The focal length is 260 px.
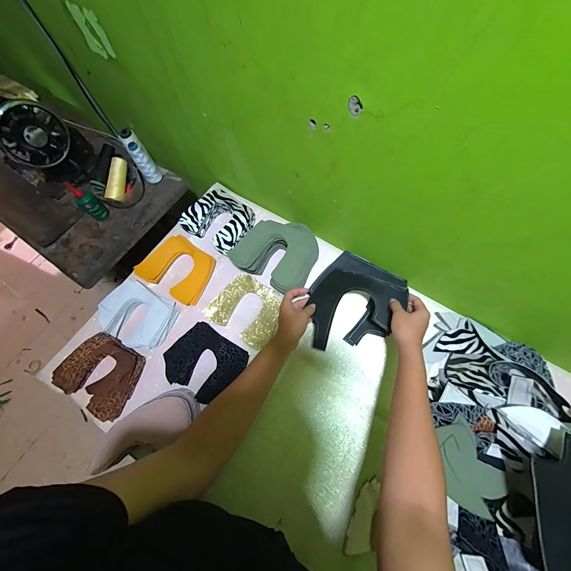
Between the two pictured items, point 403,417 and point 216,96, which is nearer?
point 403,417

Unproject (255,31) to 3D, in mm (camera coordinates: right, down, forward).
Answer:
(-38, -327, 336)

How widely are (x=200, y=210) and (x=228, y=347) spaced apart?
13.44 inches

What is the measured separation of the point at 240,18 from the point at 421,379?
0.55m

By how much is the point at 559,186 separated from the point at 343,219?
1.047 ft

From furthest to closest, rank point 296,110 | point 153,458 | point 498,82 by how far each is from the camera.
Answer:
1. point 296,110
2. point 153,458
3. point 498,82

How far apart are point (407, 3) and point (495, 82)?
106 mm

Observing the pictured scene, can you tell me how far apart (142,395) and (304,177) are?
0.55 meters

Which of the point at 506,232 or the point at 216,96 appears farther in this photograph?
the point at 216,96

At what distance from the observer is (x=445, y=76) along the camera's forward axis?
0.846 feet

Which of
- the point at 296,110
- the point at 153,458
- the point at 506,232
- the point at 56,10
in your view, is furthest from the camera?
the point at 56,10

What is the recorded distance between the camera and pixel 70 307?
4.815ft

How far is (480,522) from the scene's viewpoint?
16.03 inches

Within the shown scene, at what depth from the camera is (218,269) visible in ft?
2.12

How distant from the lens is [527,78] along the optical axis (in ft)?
0.74

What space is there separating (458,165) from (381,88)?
129mm

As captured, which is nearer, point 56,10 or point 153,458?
point 153,458

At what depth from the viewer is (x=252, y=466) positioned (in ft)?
1.59

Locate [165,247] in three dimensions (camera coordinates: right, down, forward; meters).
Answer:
(-0.293, -0.094, 0.640)

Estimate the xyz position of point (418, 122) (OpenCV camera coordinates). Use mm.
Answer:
(156, -191, 307)

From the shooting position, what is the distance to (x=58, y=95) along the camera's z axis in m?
1.06

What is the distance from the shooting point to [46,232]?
683 mm

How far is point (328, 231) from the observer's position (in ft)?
2.01
